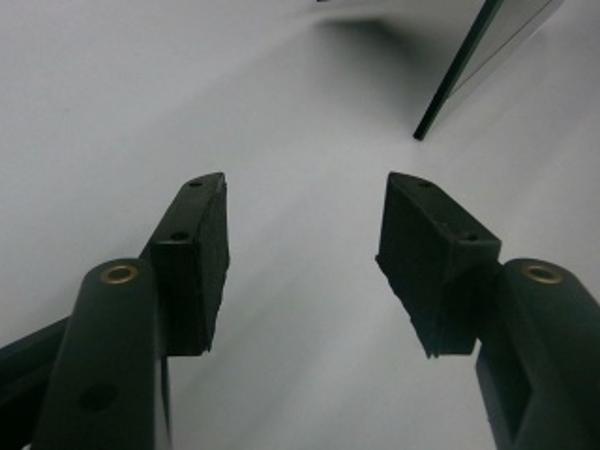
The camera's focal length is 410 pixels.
1. Let me know the depth of the spot at pixel [267, 100]. (Unit: centimetres) Round it. Return JSON.
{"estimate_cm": 19}
2. Say the depth of the spot at pixel [569, 96]. (Unit: centimetres) Round it. Return JSON.
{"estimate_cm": 26}
3. How far is the spot at pixel [366, 330] from where the picture was taken, in centimetres? Round it. Return JSON.
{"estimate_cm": 16}
4. I need to know which of the spot at pixel [312, 224] and the spot at pixel [280, 83] is farther from the camera. Return JSON.
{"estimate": "spot at pixel [280, 83]"}
5. What is the distance between the camera and the spot at pixel [529, 203], in centimetres? Round it. Return JSON.
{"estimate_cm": 21}
6. How far is the spot at pixel [150, 289] from where the picture was taken, in centimetres? Round it. Return JSON.
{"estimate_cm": 7}
7. From the spot at pixel [529, 203], how far is the spot at pixel [569, 96], in centimetres? Round it. Return JSON.
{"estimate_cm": 10}
